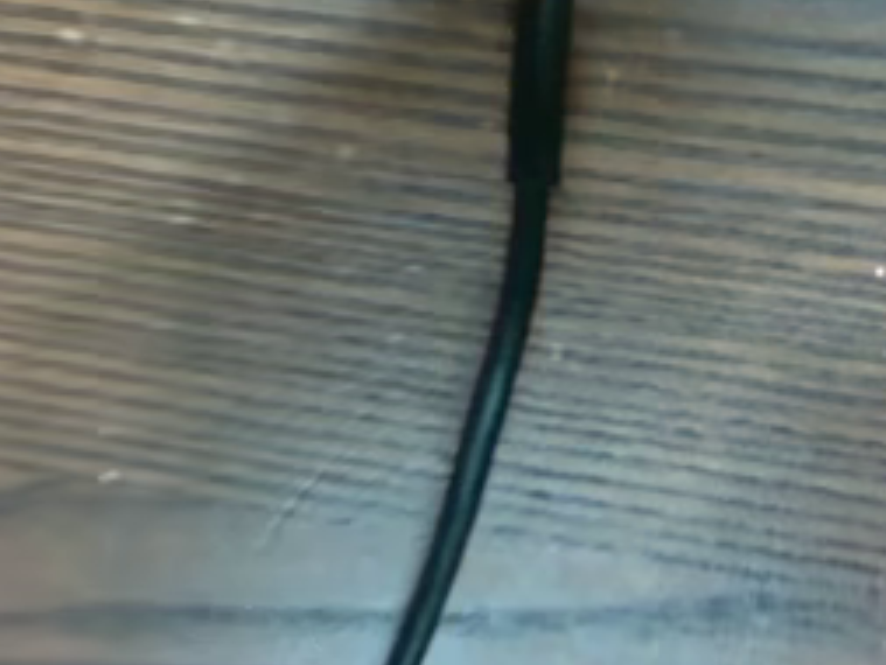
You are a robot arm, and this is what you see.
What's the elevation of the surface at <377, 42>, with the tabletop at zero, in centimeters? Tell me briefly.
Its height is 0.0 cm.
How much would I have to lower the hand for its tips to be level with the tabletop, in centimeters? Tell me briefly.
I'd estimate 6.3 cm.
